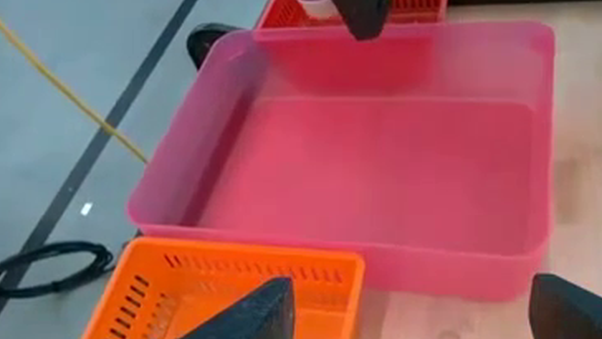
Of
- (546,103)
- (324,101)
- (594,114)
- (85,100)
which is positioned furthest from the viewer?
(85,100)

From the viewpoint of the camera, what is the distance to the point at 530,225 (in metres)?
0.326

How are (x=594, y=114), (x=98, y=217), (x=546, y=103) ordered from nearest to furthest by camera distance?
(x=546, y=103) < (x=594, y=114) < (x=98, y=217)

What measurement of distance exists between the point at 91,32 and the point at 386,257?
2.365 meters

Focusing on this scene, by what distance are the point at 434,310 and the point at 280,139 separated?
196 mm

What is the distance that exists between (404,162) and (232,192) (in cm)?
13.4

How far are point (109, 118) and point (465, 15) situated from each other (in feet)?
5.566

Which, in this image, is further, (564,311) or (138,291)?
(138,291)

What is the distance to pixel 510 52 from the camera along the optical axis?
14.61 inches

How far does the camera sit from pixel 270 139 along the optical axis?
1.470 ft

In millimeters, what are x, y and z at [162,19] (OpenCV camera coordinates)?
(-551, -608, 2283)

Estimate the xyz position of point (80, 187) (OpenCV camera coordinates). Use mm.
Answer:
(-692, 61, 1777)

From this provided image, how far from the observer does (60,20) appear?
2521 mm

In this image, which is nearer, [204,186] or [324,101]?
[204,186]

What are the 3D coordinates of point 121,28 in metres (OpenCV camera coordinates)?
(-0.727, -0.573, 2.323)

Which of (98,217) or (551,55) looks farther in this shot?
(98,217)

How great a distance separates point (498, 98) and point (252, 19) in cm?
181.1

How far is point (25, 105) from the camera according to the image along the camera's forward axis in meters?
2.171

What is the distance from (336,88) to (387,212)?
133 mm

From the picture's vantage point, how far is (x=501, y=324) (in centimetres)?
29.5

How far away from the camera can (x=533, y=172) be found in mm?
352

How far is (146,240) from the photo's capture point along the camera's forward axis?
336mm

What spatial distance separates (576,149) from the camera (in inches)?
13.96
